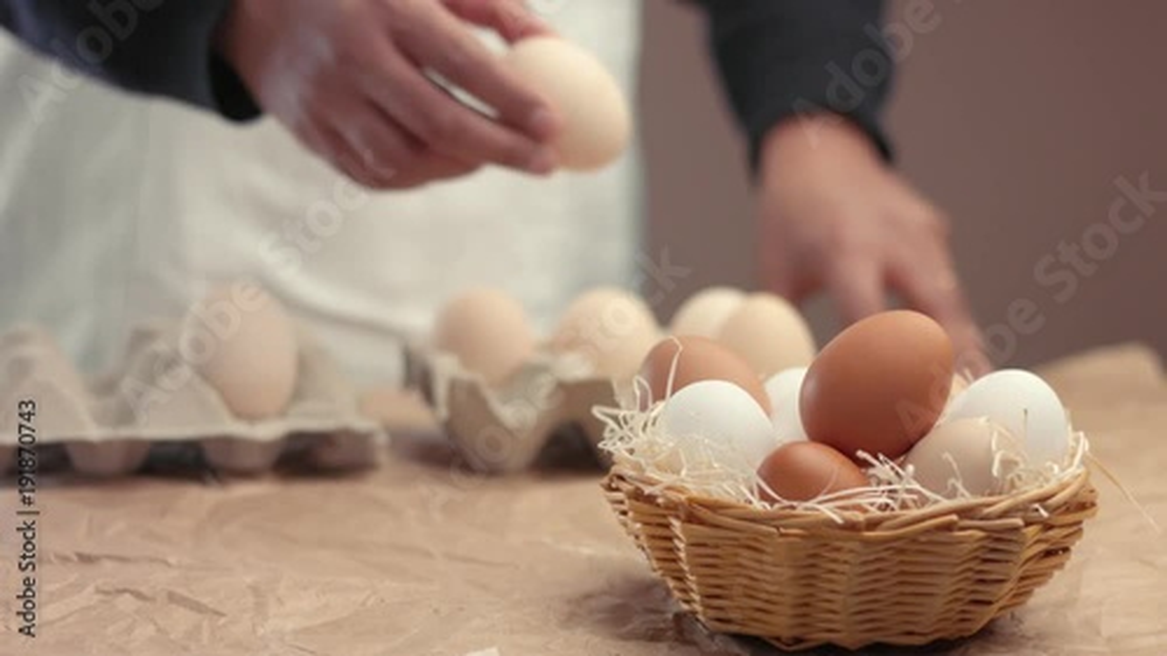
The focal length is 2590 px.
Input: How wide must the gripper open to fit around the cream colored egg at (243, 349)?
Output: 0.045 m
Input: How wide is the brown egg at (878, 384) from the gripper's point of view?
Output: 0.044 m
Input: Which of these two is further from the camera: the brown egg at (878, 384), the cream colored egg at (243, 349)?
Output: the cream colored egg
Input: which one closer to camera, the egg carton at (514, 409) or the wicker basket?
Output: the wicker basket
